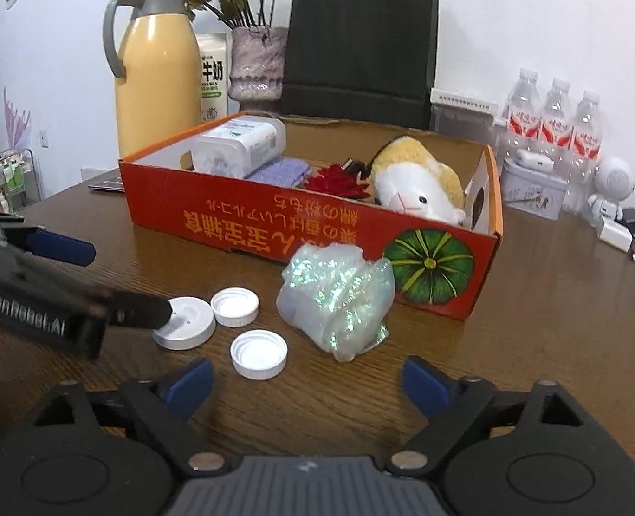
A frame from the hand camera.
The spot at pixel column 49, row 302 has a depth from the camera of 9.2 cm.
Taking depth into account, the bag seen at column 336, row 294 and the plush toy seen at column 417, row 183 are 13.4 cm apart.
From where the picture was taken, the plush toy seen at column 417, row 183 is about 25.4 cm away.
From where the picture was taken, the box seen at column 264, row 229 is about 24.9 cm away.
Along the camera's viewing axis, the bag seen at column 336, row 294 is 16.7 cm out.
